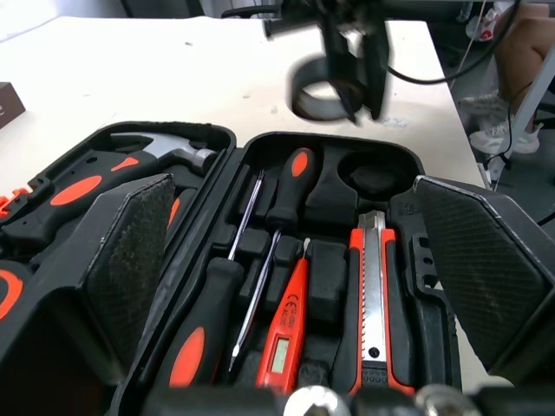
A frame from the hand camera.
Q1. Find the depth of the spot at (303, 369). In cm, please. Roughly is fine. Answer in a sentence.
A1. The spot at (303, 369) is at a depth of 16 cm.

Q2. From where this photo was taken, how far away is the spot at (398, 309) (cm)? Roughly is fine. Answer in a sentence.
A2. Measured from the camera, the spot at (398, 309) is 18 cm away.

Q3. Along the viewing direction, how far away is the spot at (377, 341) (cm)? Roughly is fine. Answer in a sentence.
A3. Along the camera's viewing axis, the spot at (377, 341) is 16 cm out.

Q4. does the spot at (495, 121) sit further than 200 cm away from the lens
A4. no

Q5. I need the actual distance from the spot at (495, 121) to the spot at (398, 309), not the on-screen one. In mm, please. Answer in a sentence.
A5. In the real scene, the spot at (495, 121) and the spot at (398, 309) are separated by 1558 mm, point to point.

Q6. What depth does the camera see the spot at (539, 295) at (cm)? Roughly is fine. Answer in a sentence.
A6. The spot at (539, 295) is at a depth of 6 cm.

